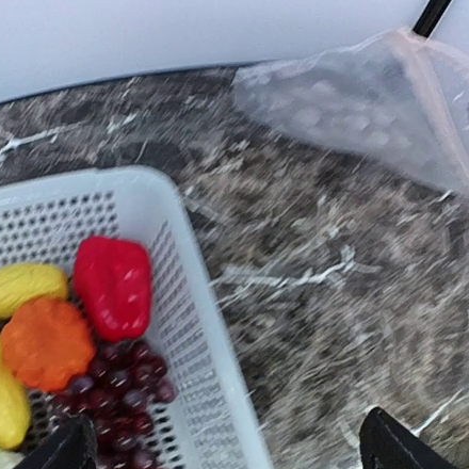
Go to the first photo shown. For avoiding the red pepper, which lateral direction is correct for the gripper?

right

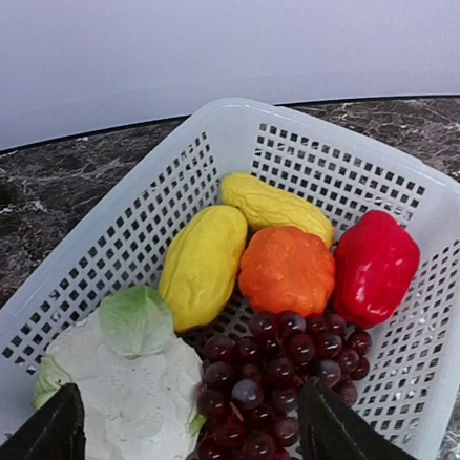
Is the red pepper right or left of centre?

right

